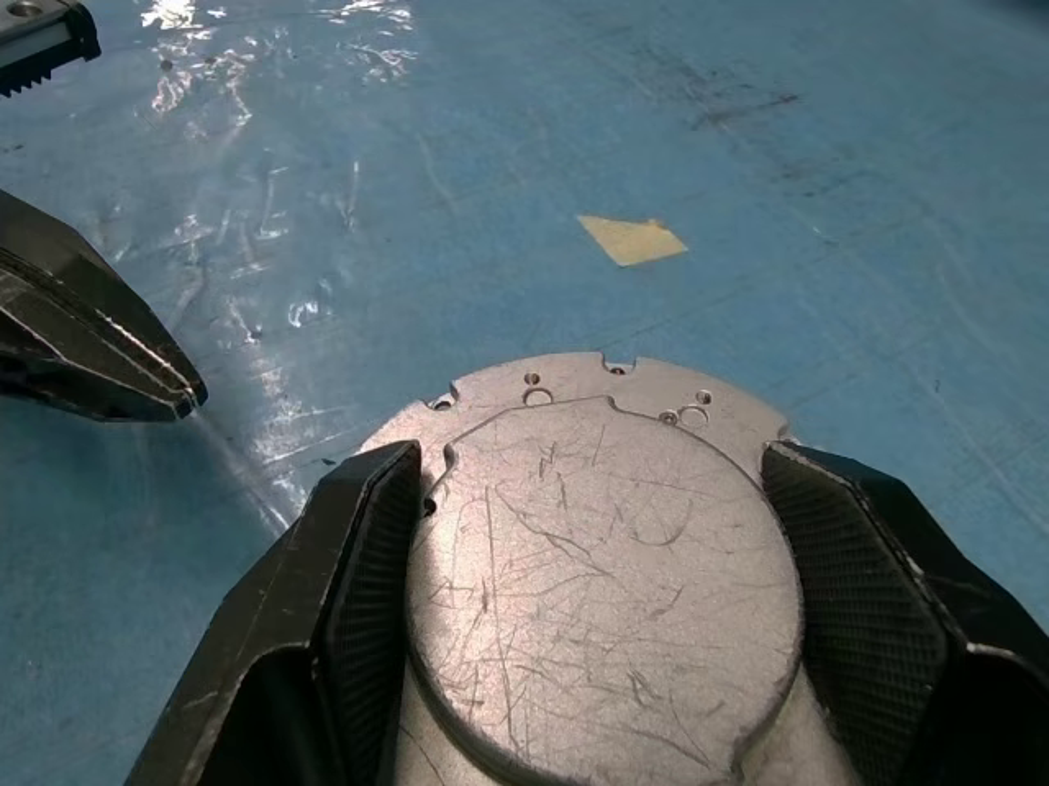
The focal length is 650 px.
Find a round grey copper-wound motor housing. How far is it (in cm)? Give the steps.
Location: (607, 596)
Edges: (409, 595), (792, 561)
Apparent size = √((792 - 409)² + (595 - 561)²) = 385 px
Real size ≈ 5.1 cm
Depth = focal length × real size / apparent size = 650 × 5.1 / 385 = 8.6 cm
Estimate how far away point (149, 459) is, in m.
0.157
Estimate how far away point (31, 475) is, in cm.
15.6
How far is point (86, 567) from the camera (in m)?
0.142
